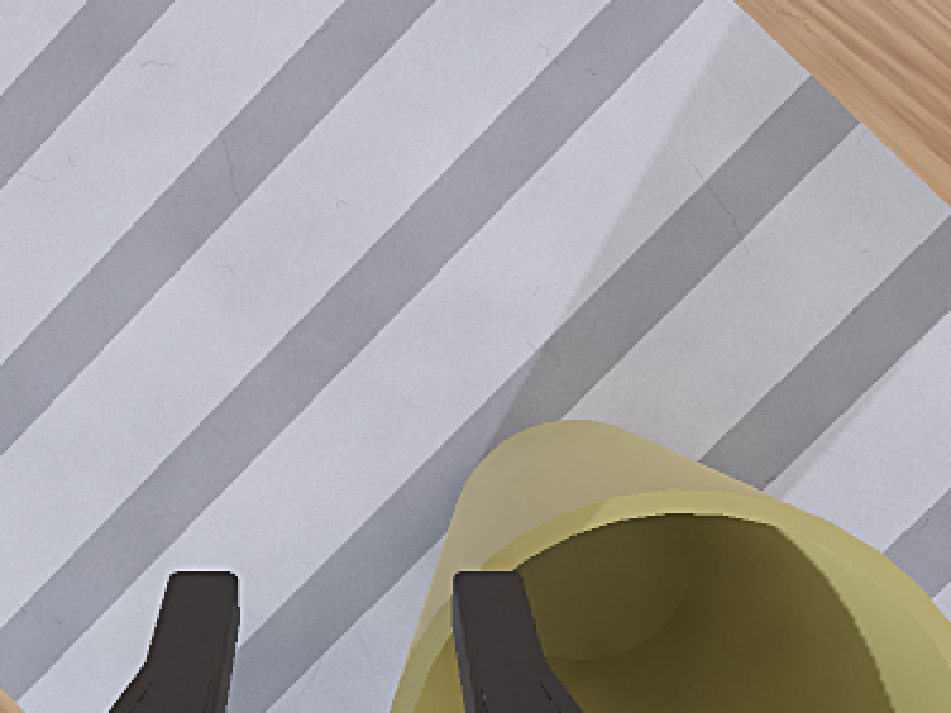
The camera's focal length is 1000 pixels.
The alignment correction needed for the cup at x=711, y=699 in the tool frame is three inches right and two inches down.
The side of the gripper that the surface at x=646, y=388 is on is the right.
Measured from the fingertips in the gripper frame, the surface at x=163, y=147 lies two inches left, one inch up and four inches forward.
